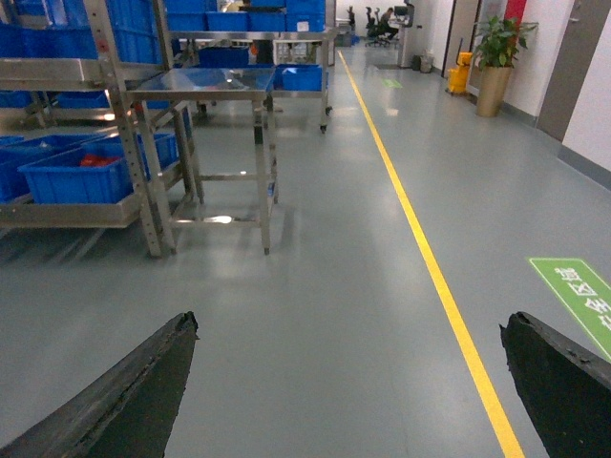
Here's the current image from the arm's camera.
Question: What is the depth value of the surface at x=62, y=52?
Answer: 5.5 ft.

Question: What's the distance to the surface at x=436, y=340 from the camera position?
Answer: Approximately 4.7 ft.

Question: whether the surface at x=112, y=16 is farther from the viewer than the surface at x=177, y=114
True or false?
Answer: false

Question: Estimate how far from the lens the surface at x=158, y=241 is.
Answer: Looks like 6.1 ft.

